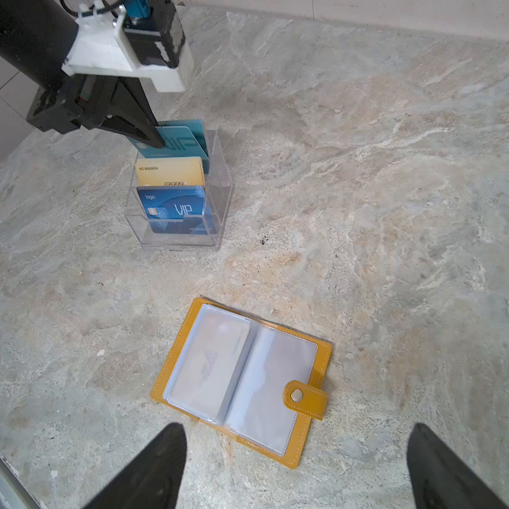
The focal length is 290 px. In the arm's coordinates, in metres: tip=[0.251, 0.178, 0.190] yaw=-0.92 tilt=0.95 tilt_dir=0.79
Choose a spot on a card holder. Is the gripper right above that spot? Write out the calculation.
Card holder: at (241, 376)
Going straight down, the gripper lands at: (326, 436)
Offset right in the picture ~ -0.079 m
Offset up in the picture ~ 0.050 m
Picture right, in the arm's axes = (cos(yaw), sin(yaw)) = (cos(-0.92), sin(-0.92)) = (0.606, -0.796)
Picture up, in the arm's axes = (-sin(yaw), cos(yaw)) = (0.796, 0.606)
Move = offset right * picture right + offset up * picture up = -0.079 * (0.606, -0.796) + 0.050 * (0.796, 0.606) = (-0.008, 0.093) m
New position = tip + move = (0.251, 0.178) + (-0.008, 0.093) = (0.243, 0.271) m
Length of the move = sqrt((-0.008)**2 + 0.093**2) = 0.093 m
Lined up (within 0.02 m)? 0.093 >= 0.02, so no
